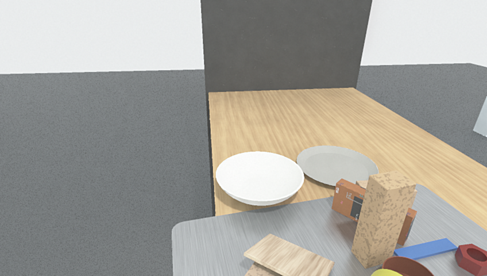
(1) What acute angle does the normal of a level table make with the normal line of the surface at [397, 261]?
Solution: about 86°
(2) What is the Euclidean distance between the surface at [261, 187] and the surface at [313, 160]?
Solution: about 5.6 inches
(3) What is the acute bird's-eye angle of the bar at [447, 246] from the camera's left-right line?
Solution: about 14°
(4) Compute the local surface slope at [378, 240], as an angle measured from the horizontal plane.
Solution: about 90°
